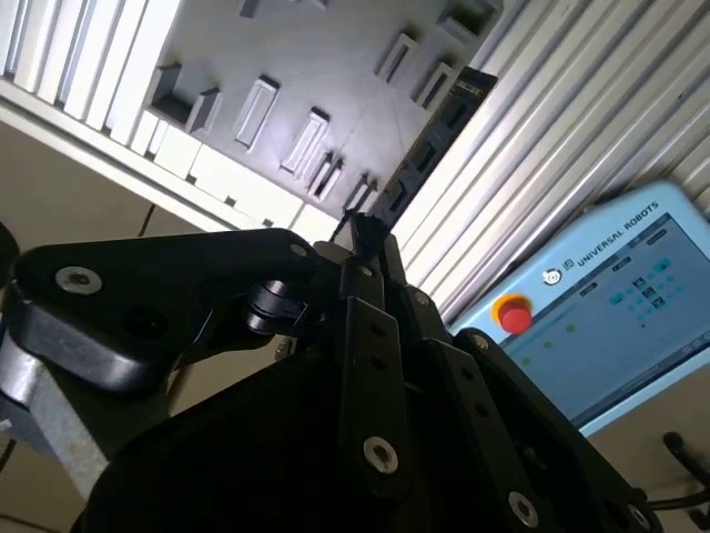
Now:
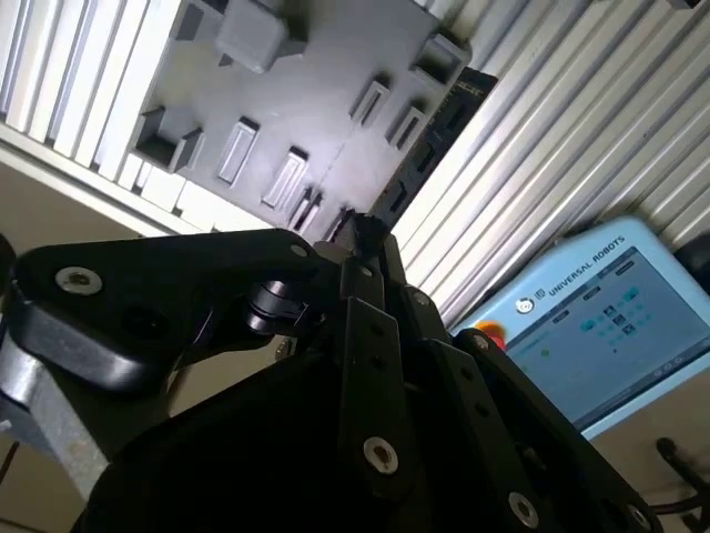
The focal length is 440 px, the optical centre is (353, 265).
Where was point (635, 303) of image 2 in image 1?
[665, 275]
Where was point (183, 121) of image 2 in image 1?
[200, 80]
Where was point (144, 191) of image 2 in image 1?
[158, 157]
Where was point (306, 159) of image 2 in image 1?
[328, 120]
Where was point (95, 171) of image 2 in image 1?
[107, 135]
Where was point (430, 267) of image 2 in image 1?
[453, 237]
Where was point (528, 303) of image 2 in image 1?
[556, 274]
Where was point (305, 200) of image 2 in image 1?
[326, 164]
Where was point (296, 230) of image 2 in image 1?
[315, 199]
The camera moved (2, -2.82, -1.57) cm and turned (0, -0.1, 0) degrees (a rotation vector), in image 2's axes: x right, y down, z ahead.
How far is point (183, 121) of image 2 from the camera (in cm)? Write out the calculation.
Same point in image 1: (200, 80)
Lens distortion: small
Without the rotation = (200, 80) rotated by (0, 0.1, 0) degrees = (201, 80)
Parallax in y = 80 - 121 = -41 px
Pixels from centre = 80 - 265 = -185 px
Depth = (focal length * move down - pixels from centre * move ahead) / parallax = (440 * (-2.82) - (-185) * (-1.57)) / (-41) = (-1240.8 - 290.45) / (-41) = -1531.25 / (-41) = 37.3 cm
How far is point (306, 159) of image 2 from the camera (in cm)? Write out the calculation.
Same point in image 1: (328, 120)
Lens distortion: small
Without the rotation = (328, 120) rotated by (0, 0.1, 0) degrees = (329, 120)
Parallax in y = 120 - 159 = -39 px
Pixels from centre = 120 - 265 = -145 px
Depth = (focal length * move down - pixels from centre * move ahead) / parallax = (440 * (-2.82) - (-145) * (-1.57)) / (-39) = (-1240.8 - 227.65) / (-39) = -1468.45 / (-39) = 37.7 cm
